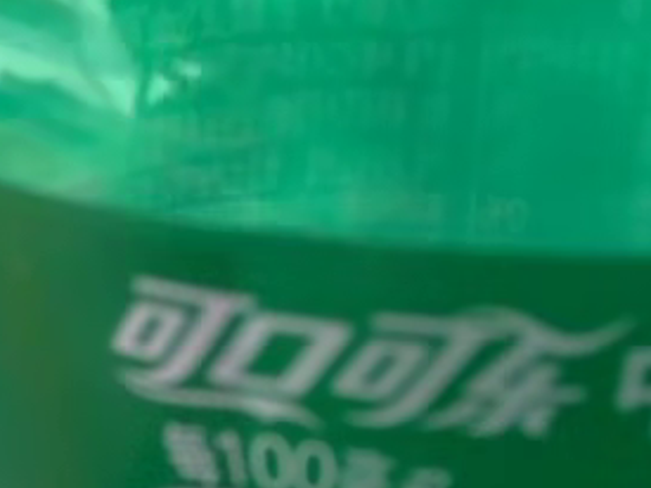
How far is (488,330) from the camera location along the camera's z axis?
0.03 meters

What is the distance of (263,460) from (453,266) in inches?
0.43

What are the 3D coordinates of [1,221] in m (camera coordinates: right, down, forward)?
(-0.013, -0.001, 0.036)

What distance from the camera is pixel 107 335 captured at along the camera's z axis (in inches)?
1.45

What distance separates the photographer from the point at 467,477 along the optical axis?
36mm

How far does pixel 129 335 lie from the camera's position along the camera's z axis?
3.7 centimetres

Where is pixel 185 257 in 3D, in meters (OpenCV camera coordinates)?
(-0.005, 0.001, 0.034)

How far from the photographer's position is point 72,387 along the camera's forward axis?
1.52 inches

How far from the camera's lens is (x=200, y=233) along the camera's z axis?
34mm

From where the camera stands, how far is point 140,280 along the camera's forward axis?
35mm

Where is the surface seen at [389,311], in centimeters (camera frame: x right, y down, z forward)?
(0.2, 0.2, 3.4)

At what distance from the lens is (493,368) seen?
35 mm

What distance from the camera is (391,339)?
1.34 inches

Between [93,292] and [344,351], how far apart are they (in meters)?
0.01
